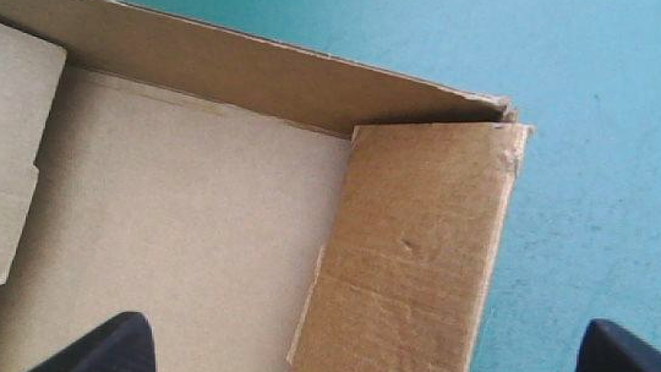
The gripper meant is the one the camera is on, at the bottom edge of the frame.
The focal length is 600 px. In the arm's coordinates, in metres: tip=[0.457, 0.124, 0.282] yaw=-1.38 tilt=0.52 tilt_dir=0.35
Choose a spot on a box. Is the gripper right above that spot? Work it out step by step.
Box: at (294, 206)
Spot straight below the gripper: (386, 327)
Offset right in the picture ≈ -0.054 m
Offset up in the picture ≈ 0.058 m
Picture right, in the arm's axes = (cos(yaw), sin(yaw)) = (cos(-1.38), sin(-1.38)) = (0.190, -0.982)
Picture up, in the arm's axes = (-sin(yaw), cos(yaw)) = (0.982, 0.190)
Move = offset right × picture right + offset up × picture up = -0.054 × (0.190, -0.982) + 0.058 × (0.982, 0.190) = (0.047, 0.064) m
New position = tip + move = (0.457, 0.124) + (0.047, 0.064) = (0.504, 0.188) m
Length of the move = √(0.047² + 0.064²) = 0.079 m
Lined up (within 0.02 m)? 0.079 ≥ 0.02, so no
